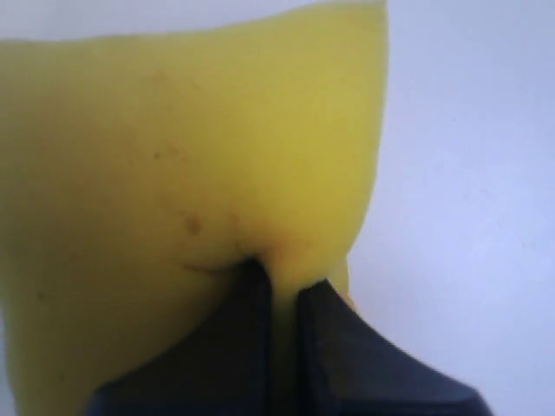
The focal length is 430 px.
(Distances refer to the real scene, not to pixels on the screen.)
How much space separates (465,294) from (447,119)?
6.2 centimetres

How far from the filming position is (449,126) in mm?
152

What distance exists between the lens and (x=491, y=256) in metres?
0.150

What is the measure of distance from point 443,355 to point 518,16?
0.122 metres

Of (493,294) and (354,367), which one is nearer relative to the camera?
(354,367)

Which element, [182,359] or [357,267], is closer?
[182,359]

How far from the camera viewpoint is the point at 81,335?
0.413 ft

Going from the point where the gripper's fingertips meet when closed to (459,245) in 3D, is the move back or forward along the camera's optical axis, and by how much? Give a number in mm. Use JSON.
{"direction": "forward", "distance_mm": 31}

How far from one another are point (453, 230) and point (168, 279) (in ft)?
0.320

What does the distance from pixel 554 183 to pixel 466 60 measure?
53 millimetres

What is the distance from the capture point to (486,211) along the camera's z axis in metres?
0.151

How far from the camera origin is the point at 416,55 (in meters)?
0.152

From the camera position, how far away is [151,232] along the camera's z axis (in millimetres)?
124

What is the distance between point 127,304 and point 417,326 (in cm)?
9.7

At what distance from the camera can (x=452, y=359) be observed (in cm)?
15.0

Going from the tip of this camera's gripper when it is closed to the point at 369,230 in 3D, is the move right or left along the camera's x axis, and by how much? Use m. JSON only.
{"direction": "right", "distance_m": 0.031}

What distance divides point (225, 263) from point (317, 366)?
6.6 cm

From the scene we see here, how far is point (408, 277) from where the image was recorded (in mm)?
151

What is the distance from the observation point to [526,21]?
0.500 ft

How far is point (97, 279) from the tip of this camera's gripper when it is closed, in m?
0.054

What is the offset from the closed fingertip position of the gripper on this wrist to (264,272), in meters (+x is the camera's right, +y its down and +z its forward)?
(-0.005, -0.013, -0.012)

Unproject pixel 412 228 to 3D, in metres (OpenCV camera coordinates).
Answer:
(0.048, 0.013, 0.151)

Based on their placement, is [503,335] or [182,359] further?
[503,335]

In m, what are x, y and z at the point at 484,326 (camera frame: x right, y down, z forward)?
(0.072, 0.047, 0.150)

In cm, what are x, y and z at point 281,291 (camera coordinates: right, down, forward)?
(0.1, 2.3, 9.8)
